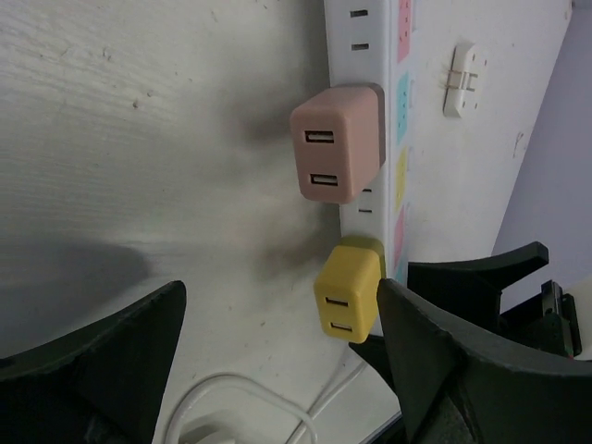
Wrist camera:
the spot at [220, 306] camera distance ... 190 millimeters
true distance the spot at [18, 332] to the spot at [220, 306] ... 87 millimeters
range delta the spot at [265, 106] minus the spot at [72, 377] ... 103 millimeters
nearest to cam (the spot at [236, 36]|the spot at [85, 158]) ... The spot at [85, 158]
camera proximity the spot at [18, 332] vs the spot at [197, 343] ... The spot at [18, 332]
